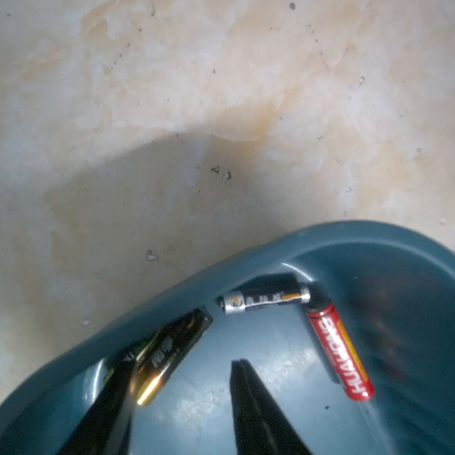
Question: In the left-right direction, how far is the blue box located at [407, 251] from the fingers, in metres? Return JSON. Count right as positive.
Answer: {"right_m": 0.059}

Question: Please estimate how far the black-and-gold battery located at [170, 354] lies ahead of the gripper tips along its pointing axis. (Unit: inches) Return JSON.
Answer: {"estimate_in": 0.7}

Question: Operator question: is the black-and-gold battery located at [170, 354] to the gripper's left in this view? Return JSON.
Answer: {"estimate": true}

